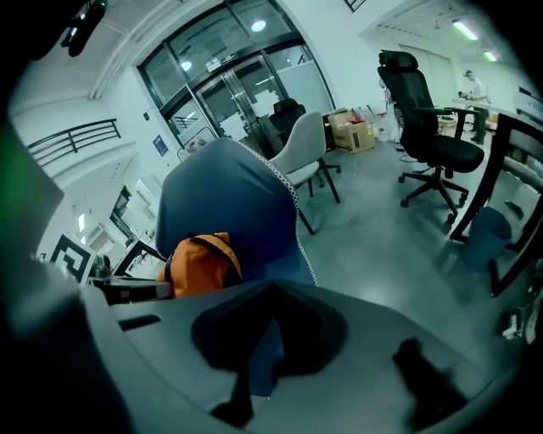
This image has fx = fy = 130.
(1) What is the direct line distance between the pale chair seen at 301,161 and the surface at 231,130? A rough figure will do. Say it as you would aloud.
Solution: two hundred sixty-four centimetres
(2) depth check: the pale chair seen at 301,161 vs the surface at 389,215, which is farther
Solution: the surface at 389,215
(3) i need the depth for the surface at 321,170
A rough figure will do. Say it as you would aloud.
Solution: one hundred seventy-five centimetres
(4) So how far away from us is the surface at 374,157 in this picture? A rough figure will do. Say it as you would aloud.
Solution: one hundred fifty centimetres
